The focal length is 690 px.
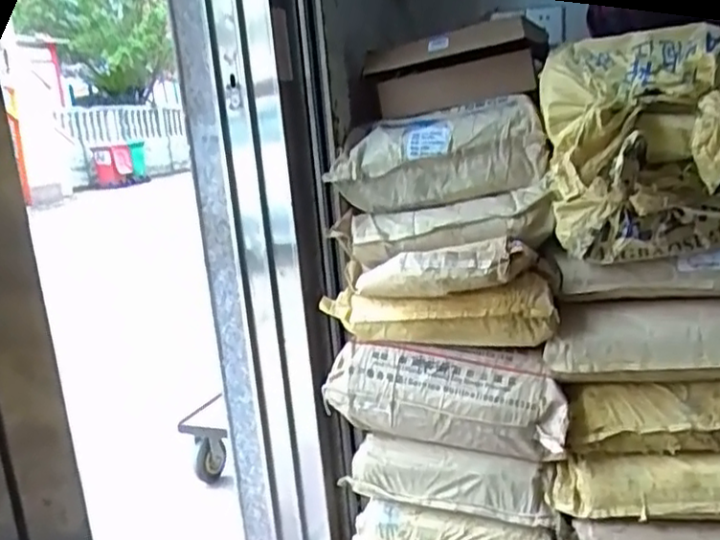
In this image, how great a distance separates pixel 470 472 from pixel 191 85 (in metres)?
0.905

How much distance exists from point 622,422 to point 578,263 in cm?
29.5

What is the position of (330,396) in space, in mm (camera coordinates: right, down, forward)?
(-58, 252, 1374)

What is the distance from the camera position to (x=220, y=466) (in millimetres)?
2013

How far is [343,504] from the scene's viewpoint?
1420mm

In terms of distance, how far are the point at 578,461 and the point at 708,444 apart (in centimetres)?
22.3

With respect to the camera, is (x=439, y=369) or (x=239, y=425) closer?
(x=439, y=369)

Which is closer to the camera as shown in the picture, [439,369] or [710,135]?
[710,135]

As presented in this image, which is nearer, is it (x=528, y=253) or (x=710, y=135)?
(x=710, y=135)

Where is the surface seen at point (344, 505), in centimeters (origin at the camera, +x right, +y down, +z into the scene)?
(-3.2, 48.3, 141.9)

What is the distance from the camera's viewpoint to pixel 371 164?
1.257 metres

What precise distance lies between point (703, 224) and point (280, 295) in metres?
0.789

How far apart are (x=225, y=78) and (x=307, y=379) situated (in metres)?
0.605

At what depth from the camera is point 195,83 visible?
1312 mm

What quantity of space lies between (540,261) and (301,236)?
1.482 feet

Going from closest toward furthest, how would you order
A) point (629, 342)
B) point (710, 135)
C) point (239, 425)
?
1. point (710, 135)
2. point (629, 342)
3. point (239, 425)

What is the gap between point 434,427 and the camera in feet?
4.297

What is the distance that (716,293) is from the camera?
1.125 metres

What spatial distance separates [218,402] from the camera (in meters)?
1.896

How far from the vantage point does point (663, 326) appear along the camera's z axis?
1.143 metres

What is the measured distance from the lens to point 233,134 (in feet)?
4.556

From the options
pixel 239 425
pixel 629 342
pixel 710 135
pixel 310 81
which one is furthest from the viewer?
pixel 239 425

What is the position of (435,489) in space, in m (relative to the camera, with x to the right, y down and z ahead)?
(0.146, 0.425, 1.328)
